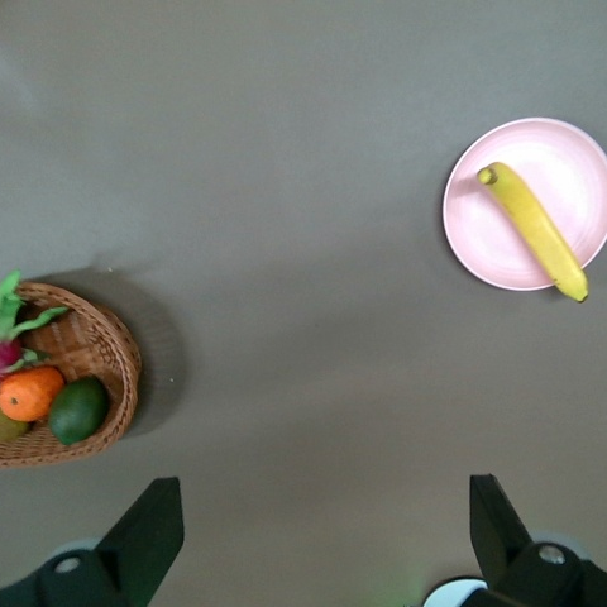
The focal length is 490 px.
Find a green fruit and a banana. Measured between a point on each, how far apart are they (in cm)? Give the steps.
Green fruit: at (79, 411), depth ≈ 62.1 cm
Banana: at (514, 195), depth ≈ 53.0 cm
Offset across the image ≈ 58.5 cm
Depth offset = 62.1 - 53.0 = 9.1 cm
Distance = √(offset across the image² + depth offset²) = √(58.5² + 9.1²) = 59.2 cm
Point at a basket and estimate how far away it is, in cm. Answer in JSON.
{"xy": [86, 342], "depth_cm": 65.8}
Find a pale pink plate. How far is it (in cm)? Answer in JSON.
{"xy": [562, 163], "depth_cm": 56.0}
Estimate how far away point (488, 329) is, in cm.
62.5
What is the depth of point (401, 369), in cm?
64.8
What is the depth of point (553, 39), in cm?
53.5
